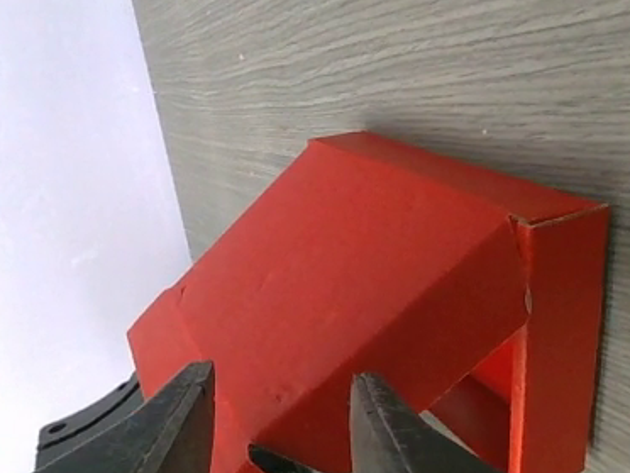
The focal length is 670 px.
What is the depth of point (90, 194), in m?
0.704
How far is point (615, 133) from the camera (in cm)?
15.2
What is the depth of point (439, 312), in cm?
15.4
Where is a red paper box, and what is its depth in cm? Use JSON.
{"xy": [397, 260], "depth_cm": 16.5}
